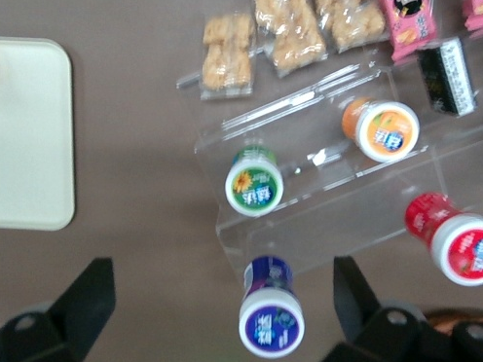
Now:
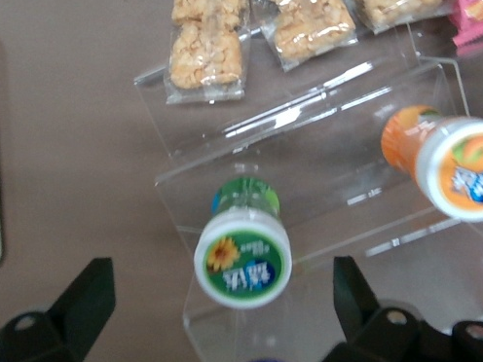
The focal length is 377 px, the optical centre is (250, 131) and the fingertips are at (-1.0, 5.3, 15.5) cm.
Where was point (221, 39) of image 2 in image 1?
[237, 56]
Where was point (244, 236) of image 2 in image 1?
[255, 171]
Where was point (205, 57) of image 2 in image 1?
[226, 69]
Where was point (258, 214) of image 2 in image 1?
[263, 160]
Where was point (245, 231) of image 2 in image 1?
[255, 168]
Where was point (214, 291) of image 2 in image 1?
[237, 205]
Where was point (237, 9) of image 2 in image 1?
[247, 36]
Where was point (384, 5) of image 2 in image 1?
[344, 34]
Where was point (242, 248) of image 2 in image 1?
[254, 178]
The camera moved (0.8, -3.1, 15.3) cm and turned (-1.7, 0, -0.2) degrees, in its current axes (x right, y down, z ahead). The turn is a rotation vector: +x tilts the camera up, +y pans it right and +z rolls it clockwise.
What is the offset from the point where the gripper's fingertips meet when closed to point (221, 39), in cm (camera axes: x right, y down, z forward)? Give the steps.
Same point in image 1: (237, 56)
Lens distortion: small
Corrected for the turn = (237, 56) rotated by (1.7, 0, 0.2) degrees = (237, 44)
Parallax in x = 237 - 221 = 16 px
Pixels from centre = 237 - 250 = -13 px
Depth = (focal length · move right - pixels from centre · move ahead) / parallax = (377 · 0.8 - (-13) · 15.3) / 16 = (301.6 - (-198.9)) / 16 = 500.5 / 16 = 31.3 cm
Right of the camera = (x - centre x) · depth / focal length = (221 - 250) · 31.3 / 377 = -2.4 cm
Down from the camera = (y - centre y) · depth / focal length = (39 - 131) · 31.3 / 377 = -7.6 cm
From the fingertips = (right, down, depth) - fingertips = (-2.4, -7.6, 31.3) - (-1.0, 5.3, 15.5) = (-1.4, -12.9, 15.8) cm
Between the fingers? no
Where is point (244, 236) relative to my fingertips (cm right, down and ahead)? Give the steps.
Same point in image 1: (255, 171)
Lens distortion: small
Corrected for the turn = (255, 171) rotated by (1.7, 0, 0.2) degrees = (255, 160)
Parallax in y = 160 - 236 = -76 px
Pixels from centre = 160 - 131 = 29 px
Depth = (focal length · move down - pixels from centre · move ahead) / parallax = (377 · (-3.1) - 29 · 15.3) / (-76) = (-1168.7 - 443.7) / (-76) = -1612.4 / (-76) = 21.2 cm
Right of the camera = (x - centre x) · depth / focal length = (244 - 250) · 21.2 / 377 = -0.3 cm
Down from the camera = (y - centre y) · depth / focal length = (236 - 131) · 21.2 / 377 = 5.9 cm
From the fingertips = (right, down, depth) - fingertips = (-0.3, 5.9, 21.2) - (-1.0, 5.3, 15.5) = (0.7, 0.6, 5.7) cm
Between the fingers? no
